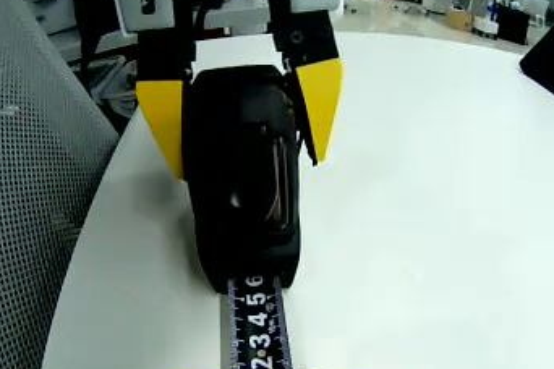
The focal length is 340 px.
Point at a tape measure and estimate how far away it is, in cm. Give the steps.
Pixel: (259, 350)
Edge pixels: (230, 352), (288, 347)
Size in pixels = √((288 - 230)² + (352 - 347)²) = 58 px
Actual size ≈ 2.2 cm
Distance = focal length × actual size / size in pixels = 340 × 2.2 / 58 = 12.9 cm
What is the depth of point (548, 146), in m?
0.240
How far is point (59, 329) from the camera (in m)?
0.145
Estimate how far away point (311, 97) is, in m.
0.141
